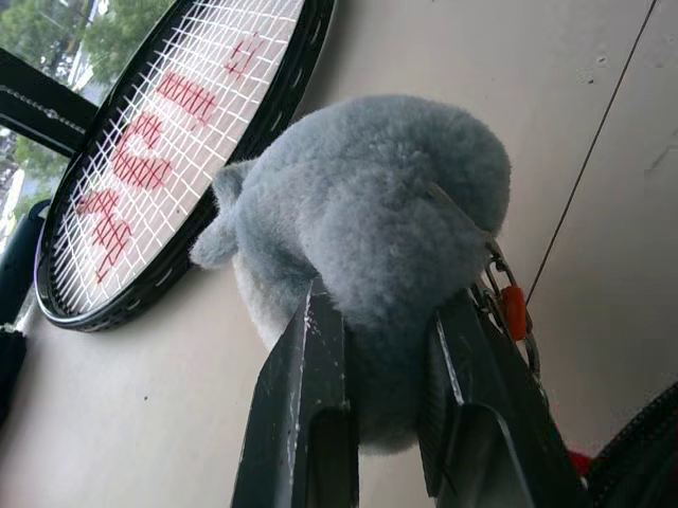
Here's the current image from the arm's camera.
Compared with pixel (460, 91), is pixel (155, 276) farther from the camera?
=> yes
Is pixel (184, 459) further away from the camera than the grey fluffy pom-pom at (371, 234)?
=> yes
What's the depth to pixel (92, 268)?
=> around 25.3 cm
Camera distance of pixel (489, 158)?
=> around 8.3 cm
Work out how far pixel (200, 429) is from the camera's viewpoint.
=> around 16.0 cm
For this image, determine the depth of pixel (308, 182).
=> around 7.8 cm
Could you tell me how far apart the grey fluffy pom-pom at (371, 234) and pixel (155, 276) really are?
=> around 16.6 cm
